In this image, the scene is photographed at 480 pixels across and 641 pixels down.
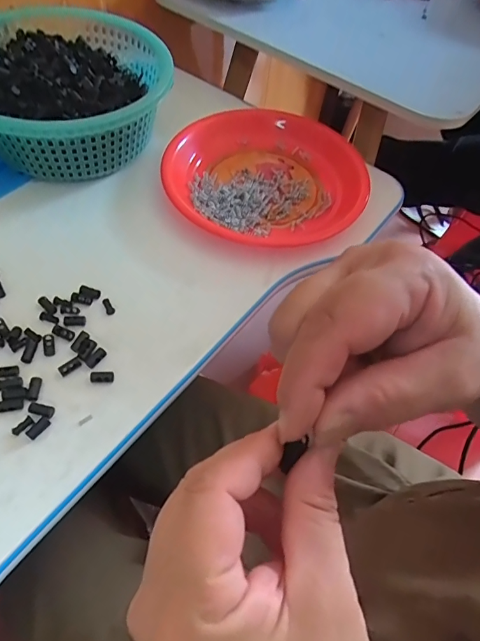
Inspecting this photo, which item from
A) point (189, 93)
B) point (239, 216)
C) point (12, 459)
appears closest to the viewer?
point (12, 459)

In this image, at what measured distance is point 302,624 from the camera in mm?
135

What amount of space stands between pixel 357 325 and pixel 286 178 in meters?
0.432

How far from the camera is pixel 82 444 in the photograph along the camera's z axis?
0.346 meters

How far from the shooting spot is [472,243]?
757 millimetres

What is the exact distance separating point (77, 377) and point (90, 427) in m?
0.044

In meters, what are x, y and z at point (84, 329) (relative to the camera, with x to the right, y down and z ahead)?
(-0.138, 0.008, 0.398)

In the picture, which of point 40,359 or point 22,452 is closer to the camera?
point 22,452

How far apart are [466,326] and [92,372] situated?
0.297 meters

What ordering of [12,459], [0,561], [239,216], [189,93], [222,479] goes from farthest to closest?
[189,93]
[239,216]
[12,459]
[0,561]
[222,479]

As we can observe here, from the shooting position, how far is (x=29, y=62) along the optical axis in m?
0.510

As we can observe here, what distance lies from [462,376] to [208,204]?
0.384 m

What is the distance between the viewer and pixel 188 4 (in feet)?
2.323

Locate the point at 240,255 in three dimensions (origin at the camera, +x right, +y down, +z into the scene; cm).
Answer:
(0.1, -6.6, 45.4)

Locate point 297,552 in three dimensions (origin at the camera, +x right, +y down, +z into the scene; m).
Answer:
(0.019, 0.077, 0.148)

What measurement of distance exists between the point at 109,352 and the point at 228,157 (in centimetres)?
31.2

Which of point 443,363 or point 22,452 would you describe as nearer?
point 443,363

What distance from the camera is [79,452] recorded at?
0.343 m

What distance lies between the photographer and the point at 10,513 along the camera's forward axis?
31.4cm

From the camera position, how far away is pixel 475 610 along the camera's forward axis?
0.212 m

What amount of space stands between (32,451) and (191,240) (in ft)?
0.808

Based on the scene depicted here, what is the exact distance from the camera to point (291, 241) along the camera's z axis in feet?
1.524

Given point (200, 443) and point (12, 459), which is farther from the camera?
point (200, 443)
